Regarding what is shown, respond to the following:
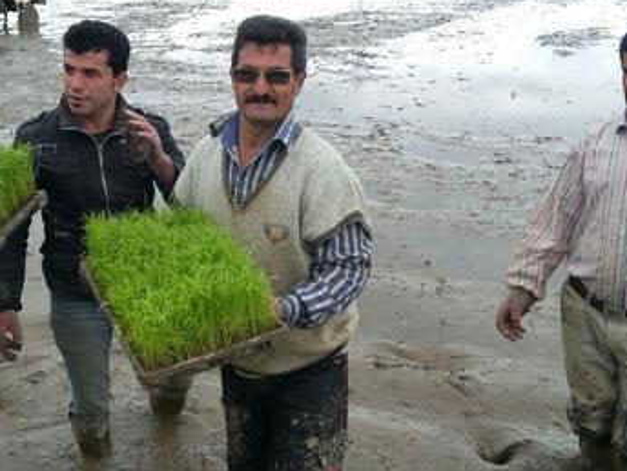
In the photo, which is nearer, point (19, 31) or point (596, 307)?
point (596, 307)

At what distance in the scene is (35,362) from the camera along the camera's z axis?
5825mm

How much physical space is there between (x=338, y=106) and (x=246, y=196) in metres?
10.1

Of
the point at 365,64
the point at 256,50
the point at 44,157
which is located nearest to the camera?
the point at 256,50

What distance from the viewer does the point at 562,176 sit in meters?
4.34

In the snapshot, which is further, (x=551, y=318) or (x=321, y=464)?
(x=551, y=318)

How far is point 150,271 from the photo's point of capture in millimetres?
3315

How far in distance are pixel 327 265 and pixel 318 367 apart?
41 centimetres

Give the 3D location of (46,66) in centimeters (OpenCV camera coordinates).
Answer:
(-470, -297, 1602)

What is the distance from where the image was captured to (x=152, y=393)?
17.1 feet

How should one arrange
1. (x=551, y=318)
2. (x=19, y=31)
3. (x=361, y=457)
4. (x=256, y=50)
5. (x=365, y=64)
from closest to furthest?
(x=256, y=50) < (x=361, y=457) < (x=551, y=318) < (x=365, y=64) < (x=19, y=31)

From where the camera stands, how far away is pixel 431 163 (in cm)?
1028

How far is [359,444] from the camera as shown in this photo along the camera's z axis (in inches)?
200

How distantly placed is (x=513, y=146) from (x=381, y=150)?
1.61m

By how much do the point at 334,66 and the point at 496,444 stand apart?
1217 cm

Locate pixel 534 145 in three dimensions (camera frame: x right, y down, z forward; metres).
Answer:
(2.62, -1.07, 11.25)

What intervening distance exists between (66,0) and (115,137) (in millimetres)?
25579

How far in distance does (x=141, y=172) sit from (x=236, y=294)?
1271mm

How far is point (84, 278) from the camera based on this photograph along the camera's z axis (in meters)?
3.86

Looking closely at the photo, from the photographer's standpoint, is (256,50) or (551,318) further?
(551,318)

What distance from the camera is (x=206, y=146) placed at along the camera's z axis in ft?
11.4

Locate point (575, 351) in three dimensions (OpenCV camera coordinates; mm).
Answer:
(1221, 544, 4411)

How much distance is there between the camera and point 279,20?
3.16 meters
